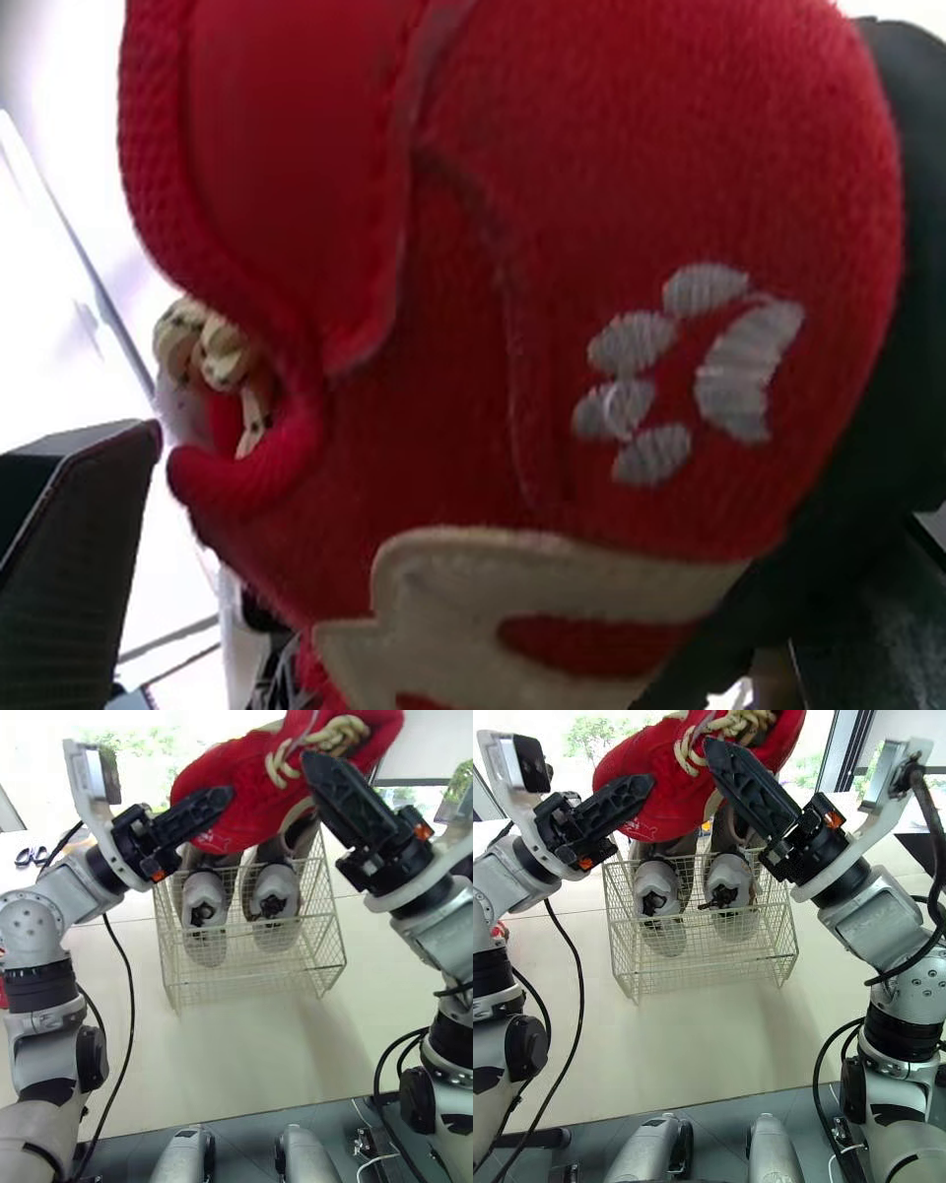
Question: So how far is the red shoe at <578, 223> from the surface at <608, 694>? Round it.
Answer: 4 centimeters

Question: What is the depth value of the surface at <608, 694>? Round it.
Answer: 7 centimeters

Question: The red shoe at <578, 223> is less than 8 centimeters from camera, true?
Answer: yes

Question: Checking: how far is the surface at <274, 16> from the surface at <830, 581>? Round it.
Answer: 6 centimeters

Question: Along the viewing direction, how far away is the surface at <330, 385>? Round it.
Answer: 6 centimeters

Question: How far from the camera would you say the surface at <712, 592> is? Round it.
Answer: 7 centimeters

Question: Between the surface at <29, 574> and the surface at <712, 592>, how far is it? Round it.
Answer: 5 centimeters

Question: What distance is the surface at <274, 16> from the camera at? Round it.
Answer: 6 centimeters

